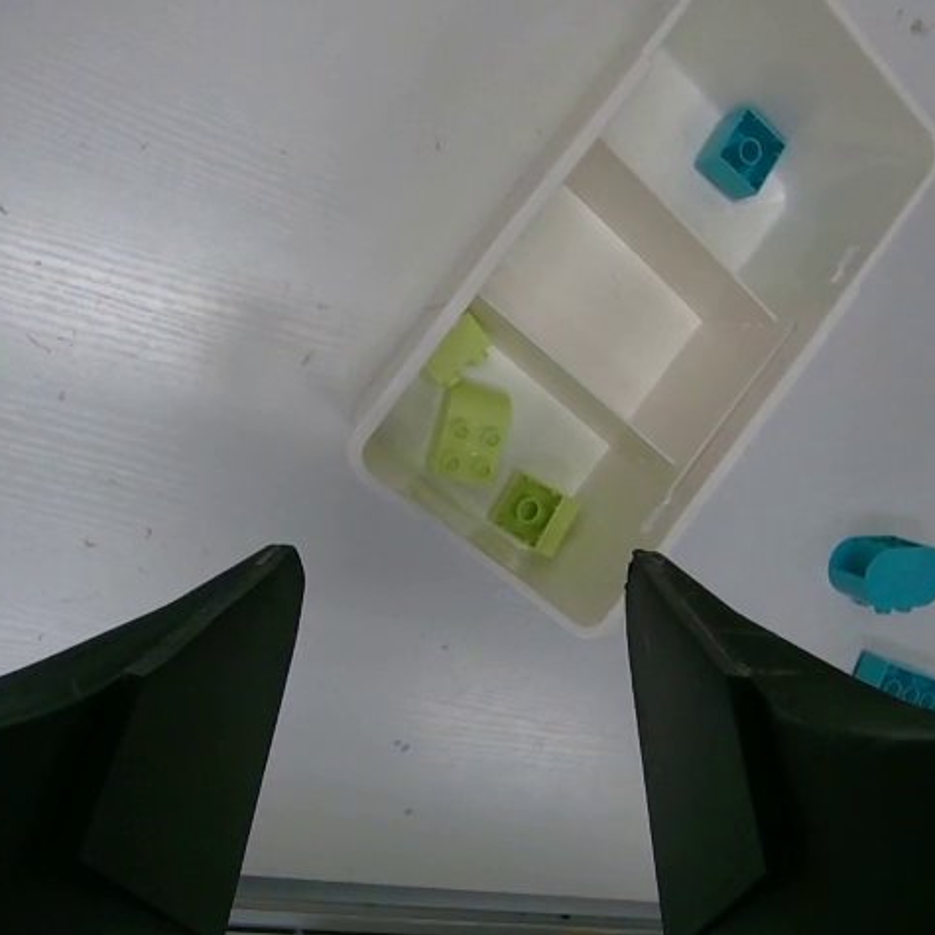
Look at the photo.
<question>I'm curious, is the lime green brick at (475, 414) wider than 4.5cm?
A: Yes
B: No</question>
<answer>B: No</answer>
<question>Which way, up or down in the image, would the small teal brick at (739, 158) have to slide to end up at the lime green brick at (475, 414)?
A: up
B: down</question>
<answer>B: down</answer>
<question>Look at the lime green brick at (475, 414): is the small teal brick at (739, 158) to its left or its right in the photo?
A: right
B: left</question>
<answer>A: right</answer>
